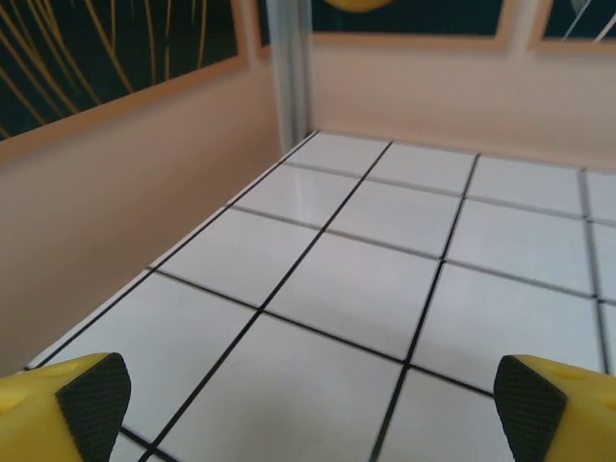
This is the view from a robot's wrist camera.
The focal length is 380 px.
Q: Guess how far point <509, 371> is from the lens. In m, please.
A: 0.088 m
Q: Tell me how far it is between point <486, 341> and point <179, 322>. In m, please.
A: 0.195 m
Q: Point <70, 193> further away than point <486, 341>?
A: yes
